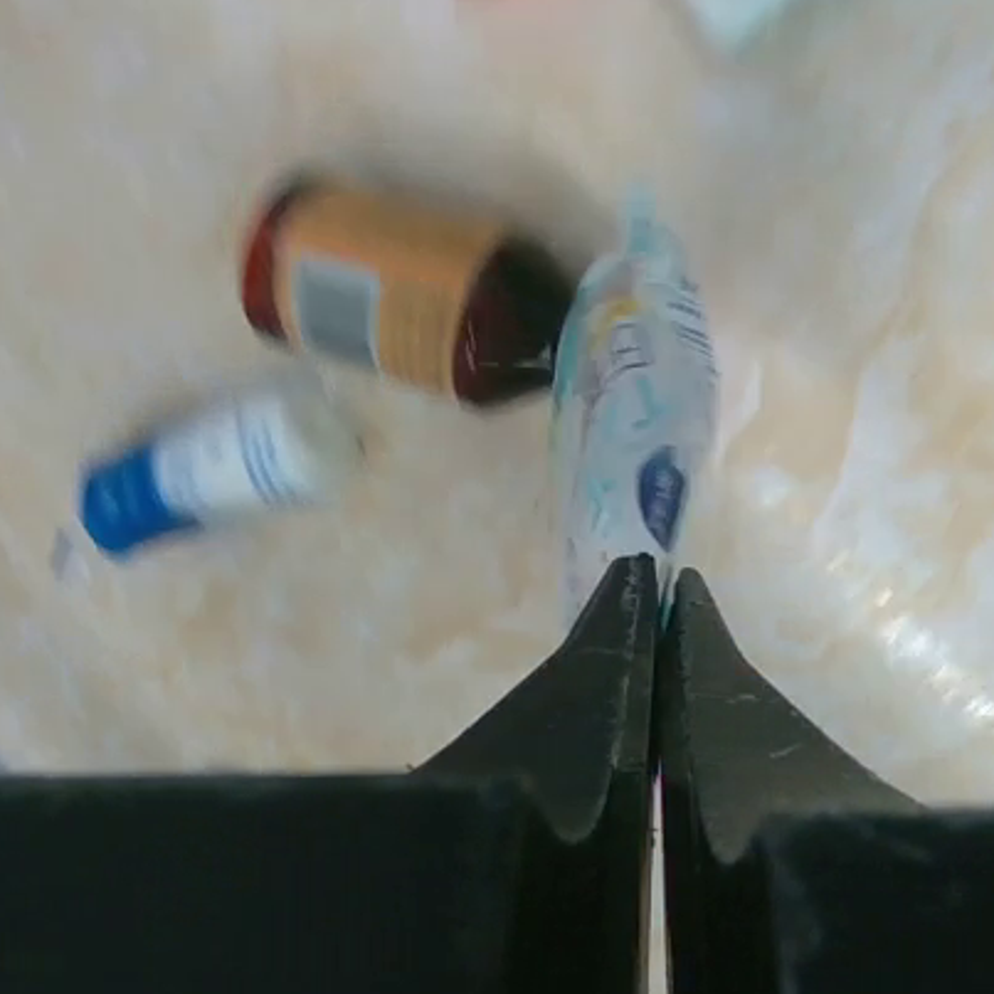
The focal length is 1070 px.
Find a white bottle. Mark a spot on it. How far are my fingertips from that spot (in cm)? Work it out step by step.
Where the fingertips would meet: at (653, 597), depth ~ 14.9 cm
White bottle: at (262, 452), depth ~ 28.3 cm
Ahead = object depth - fingertip depth = 28.3 - 14.9 = 13.4 cm
Right of the fingertips ~ -10.4 cm
Down from the fingertips ~ -2.1 cm
Total distance = sqrt(ahead**2 + right**2 + down**2) = sqrt(13.4**2 + (-10.4)**2 + (-2.1)**2) = 17.1 cm
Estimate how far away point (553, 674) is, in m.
0.10
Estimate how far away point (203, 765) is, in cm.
37.2
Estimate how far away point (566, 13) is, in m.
0.25
